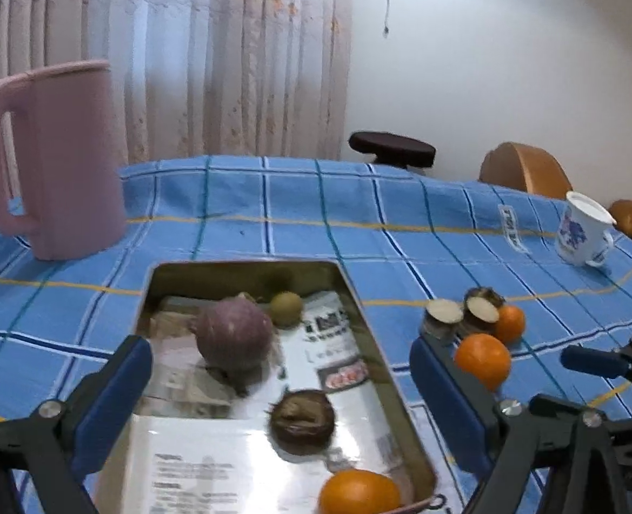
I want to know how far the small green-brown fruit at pixel column 286, row 308 is from the dark brown fruit at pixel column 303, row 421. A rough figure will do.
Answer:
About 10 cm.
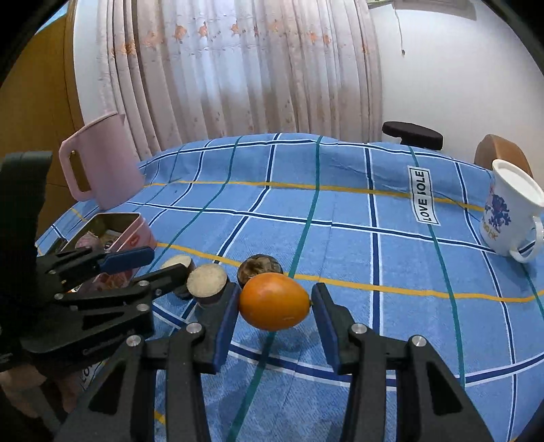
I want to know how far the blue checked tablecloth at pixel column 374, row 218 is from the oval orange fruit at pixel column 274, row 301. A rough figure will do.
Answer:
About 18 cm.
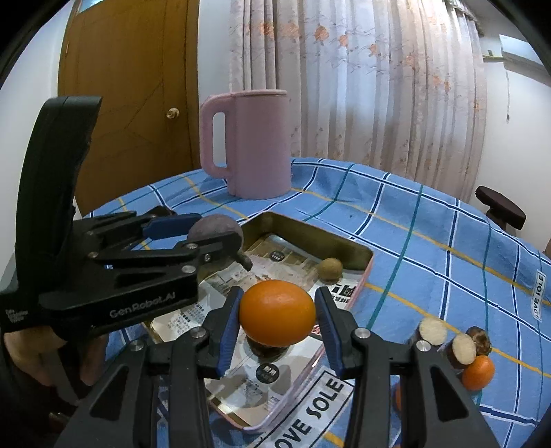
I want to know how far the point at column 409, row 267 is from the tray at pixel column 358, row 255. A rough figure will do.
Answer:
About 9 cm.
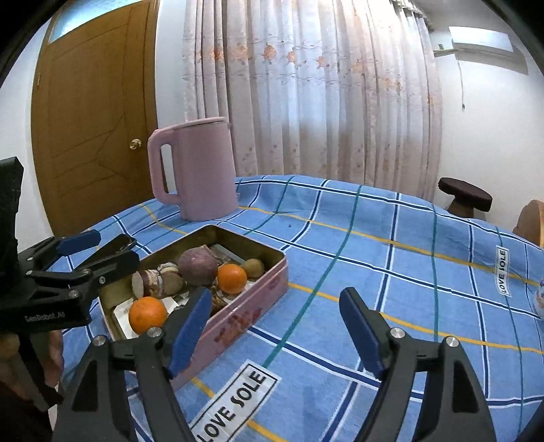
I want to know how far the tin at pixel column 238, row 320 is from the point at column 337, row 386. A rough figure will do.
Answer:
About 11 cm.
